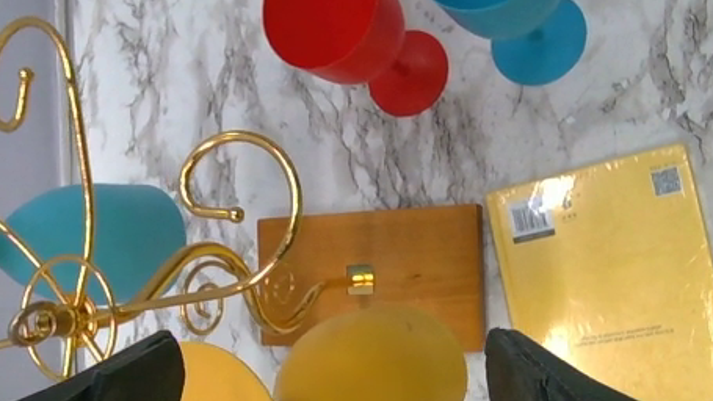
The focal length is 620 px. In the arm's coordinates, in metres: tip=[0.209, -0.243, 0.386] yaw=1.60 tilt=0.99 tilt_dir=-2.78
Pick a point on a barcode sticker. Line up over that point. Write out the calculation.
Barcode sticker: pixel (530, 221)
Where the gripper would land: (559, 307)
Gap right in the image: about -0.020 m
Gap up in the image: about 0.067 m
Image right, in the arm's axes = (cos(yaw), sin(yaw)) = (cos(1.60), sin(1.60)) = (-0.029, 1.000)
Image up, in the arm's axes = (-sin(yaw), cos(yaw)) = (-1.000, -0.029)
Move = gap right * image right + gap up * image up = -0.020 * (-0.029, 1.000) + 0.067 * (-1.000, -0.029) = (-0.066, -0.022) m
Goal = tip + move = (0.209, -0.243) + (-0.066, -0.022) = (0.143, -0.265) m
Distance to move = sqrt((-0.066)^2 + (-0.022)^2) = 0.070 m
Lined up before the move (within 0.02 m)? 0.070 >= 0.02, so no
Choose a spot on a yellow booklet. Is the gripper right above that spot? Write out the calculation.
Yellow booklet: pixel (602, 245)
Where the gripper would land: (559, 307)
Gap right in the image: about 0.032 m
Gap up in the image: about 0.046 m
Image right, in the arm's axes = (cos(yaw), sin(yaw)) = (cos(1.60), sin(1.60)) = (-0.029, 1.000)
Image up, in the arm's axes = (-sin(yaw), cos(yaw)) = (-1.000, -0.029)
Move = gap right * image right + gap up * image up = 0.032 * (-0.029, 1.000) + 0.046 * (-1.000, -0.029) = (-0.047, 0.031) m
Goal = tip + move = (0.209, -0.243) + (-0.047, 0.031) = (0.162, -0.212) m
Distance to move = sqrt((-0.047)^2 + 0.031^2) = 0.056 m
Lined up (within 0.02 m)? 0.056 >= 0.02, so no
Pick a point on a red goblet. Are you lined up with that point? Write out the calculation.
Red goblet: pixel (334, 24)
Where the gripper would land: (559, 307)
Gap right in the image: about -0.124 m
Gap up in the image: about 0.195 m
Image right, in the arm's axes = (cos(yaw), sin(yaw)) = (cos(1.60), sin(1.60)) = (-0.029, 1.000)
Image up, in the arm's axes = (-sin(yaw), cos(yaw)) = (-1.000, -0.029)
Move = gap right * image right + gap up * image up = -0.124 * (-0.029, 1.000) + 0.195 * (-1.000, -0.029) = (-0.191, -0.130) m
Goal = tip + move = (0.209, -0.243) + (-0.191, -0.130) = (0.018, -0.373) m
Distance to move = sqrt((-0.191)^2 + (-0.130)^2) = 0.231 m
Lined up (within 0.02 m)? 0.231 >= 0.02, so no
